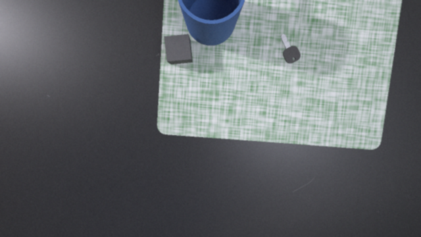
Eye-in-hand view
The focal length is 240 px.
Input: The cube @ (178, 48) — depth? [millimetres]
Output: 285 millimetres
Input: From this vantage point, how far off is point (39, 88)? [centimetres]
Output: 31.8 centimetres
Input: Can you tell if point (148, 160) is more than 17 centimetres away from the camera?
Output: yes
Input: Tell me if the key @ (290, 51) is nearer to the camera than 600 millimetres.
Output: yes
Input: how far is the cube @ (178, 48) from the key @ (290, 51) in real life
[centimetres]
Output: 14.6 centimetres
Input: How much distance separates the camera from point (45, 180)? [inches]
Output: 13.0 inches
